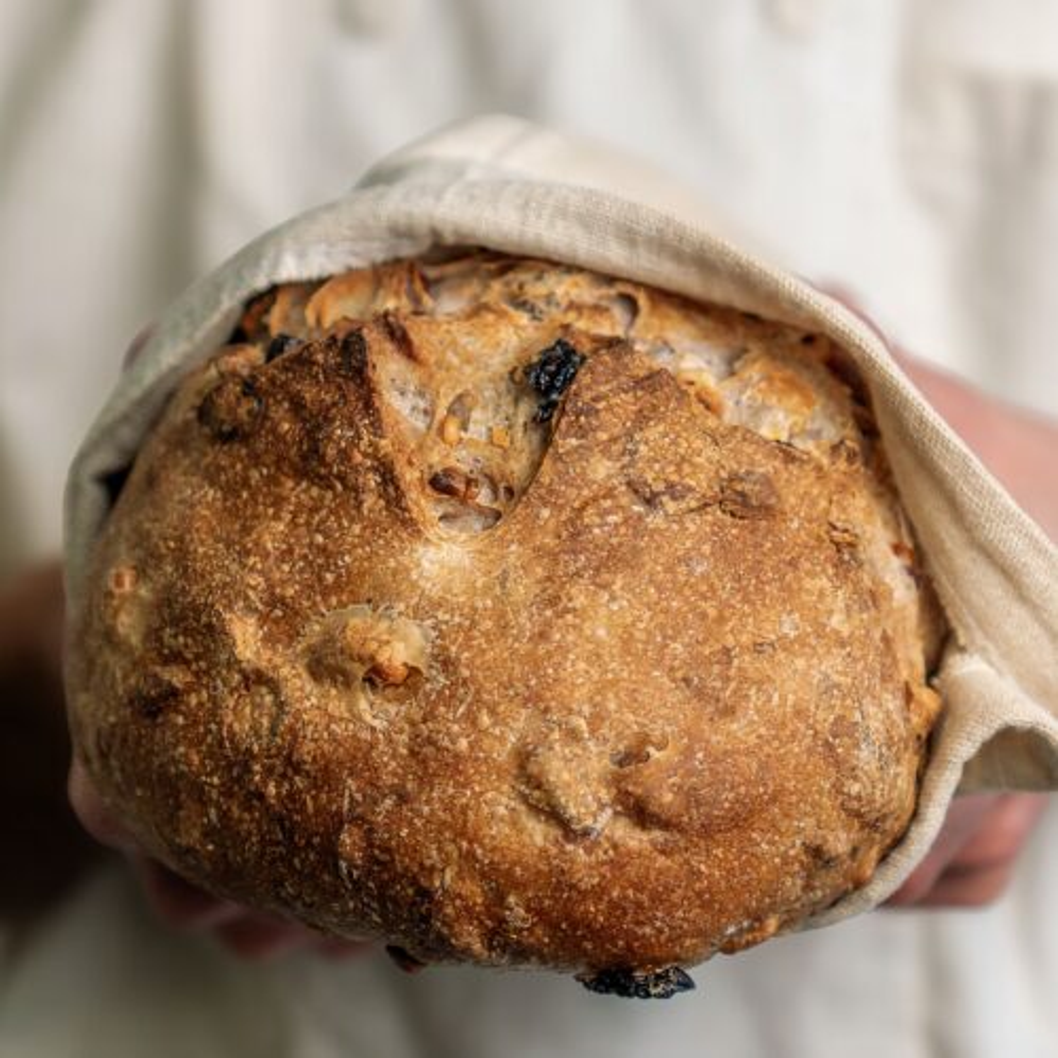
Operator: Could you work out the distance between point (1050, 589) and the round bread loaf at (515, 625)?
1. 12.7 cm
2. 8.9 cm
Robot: 1. 12.7 cm
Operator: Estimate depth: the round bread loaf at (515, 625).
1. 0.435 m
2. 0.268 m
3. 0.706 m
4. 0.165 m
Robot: 1. 0.435 m
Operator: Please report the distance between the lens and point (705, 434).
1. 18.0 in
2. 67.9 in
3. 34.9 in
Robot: 1. 18.0 in
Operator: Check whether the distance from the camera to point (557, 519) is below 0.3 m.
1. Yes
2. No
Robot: 2. No
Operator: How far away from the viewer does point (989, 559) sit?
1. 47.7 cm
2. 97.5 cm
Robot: 1. 47.7 cm
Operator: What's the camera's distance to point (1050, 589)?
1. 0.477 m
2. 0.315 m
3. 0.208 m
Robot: 1. 0.477 m
